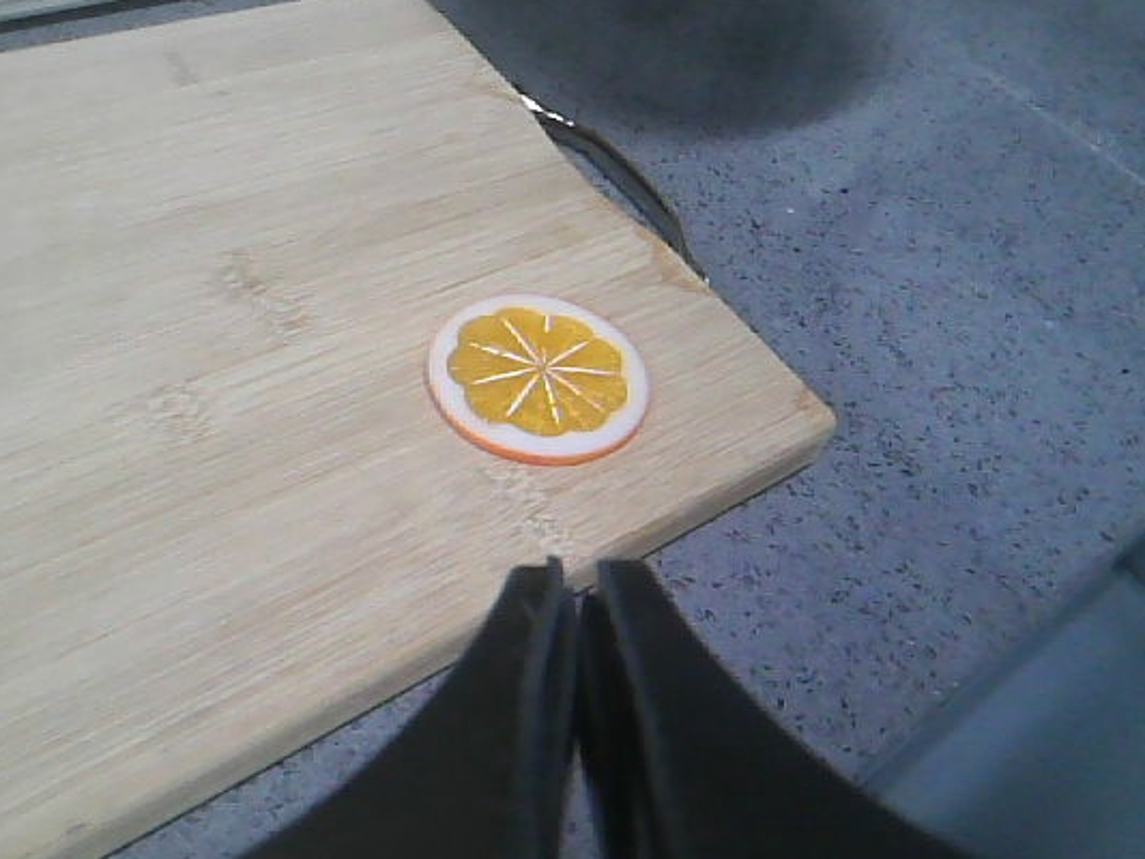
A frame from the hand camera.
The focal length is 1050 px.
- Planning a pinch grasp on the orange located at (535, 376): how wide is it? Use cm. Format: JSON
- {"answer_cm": 6}
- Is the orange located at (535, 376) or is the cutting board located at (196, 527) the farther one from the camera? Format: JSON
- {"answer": "orange"}
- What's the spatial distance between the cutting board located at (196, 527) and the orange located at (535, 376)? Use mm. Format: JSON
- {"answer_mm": 90}
